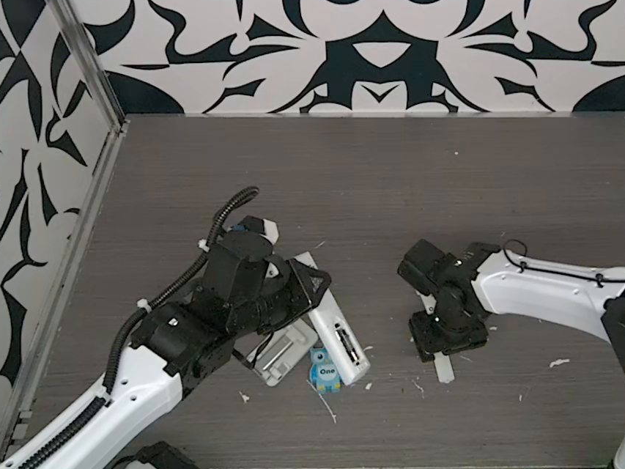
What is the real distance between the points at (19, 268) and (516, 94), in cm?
103.2
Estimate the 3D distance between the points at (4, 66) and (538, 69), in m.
1.005
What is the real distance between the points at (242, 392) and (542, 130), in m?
0.847
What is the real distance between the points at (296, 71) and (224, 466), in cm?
75.1
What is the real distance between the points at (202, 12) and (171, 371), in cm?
75.8
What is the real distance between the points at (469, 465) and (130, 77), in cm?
98.4
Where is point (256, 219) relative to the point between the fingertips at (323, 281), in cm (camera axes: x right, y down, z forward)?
-8.7, -9.0, -4.0
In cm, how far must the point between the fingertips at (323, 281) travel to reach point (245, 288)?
20.2
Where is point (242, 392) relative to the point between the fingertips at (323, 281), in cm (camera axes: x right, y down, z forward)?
-12.8, 18.5, 6.9
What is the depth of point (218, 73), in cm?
119.3
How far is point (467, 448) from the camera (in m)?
0.808
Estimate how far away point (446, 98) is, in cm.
124.6
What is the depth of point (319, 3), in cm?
106.2
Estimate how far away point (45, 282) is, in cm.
102.5
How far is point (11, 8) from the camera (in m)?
0.895
